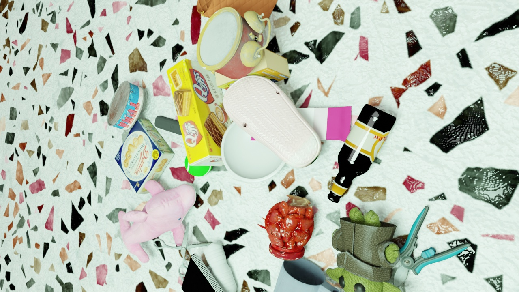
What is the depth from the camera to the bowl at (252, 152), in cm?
77.6
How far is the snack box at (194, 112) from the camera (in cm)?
83.3
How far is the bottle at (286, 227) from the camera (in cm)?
71.7
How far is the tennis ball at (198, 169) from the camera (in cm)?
86.4
